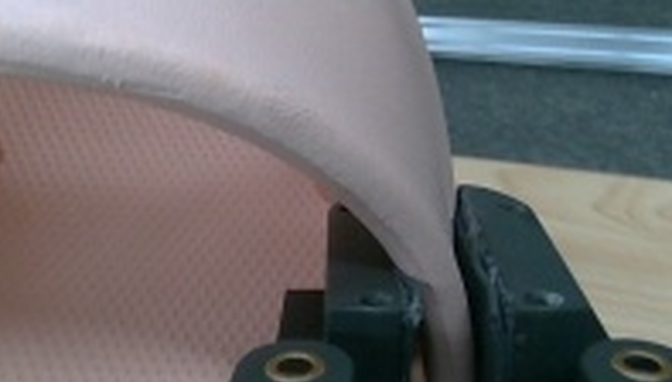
between the surface at (18, 380) and the pink slipper seen at (69, 59) which is further from camera
Format: JSON Answer: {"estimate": "surface at (18, 380)"}
Could you estimate how far the surface at (516, 124) is from the camera (mm)? A rough figure will do. Format: JSON Answer: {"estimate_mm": 1204}
What distance is the surface at (646, 52) from the camera at (mm)? A rough figure will do. Format: JSON Answer: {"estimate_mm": 1205}
